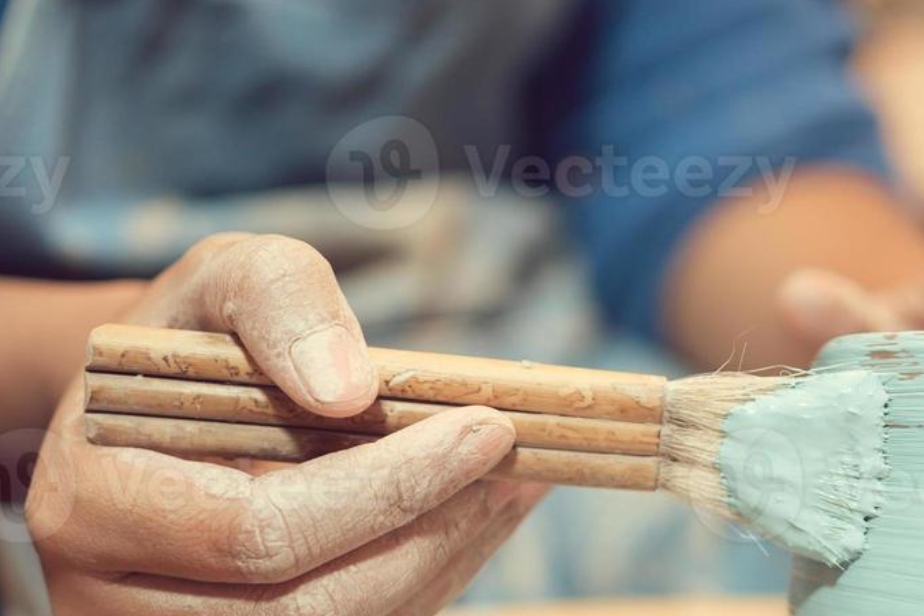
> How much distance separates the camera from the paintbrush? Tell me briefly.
Around 42.0 cm.
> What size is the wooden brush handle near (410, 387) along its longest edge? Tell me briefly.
Approximately 12.3 cm.
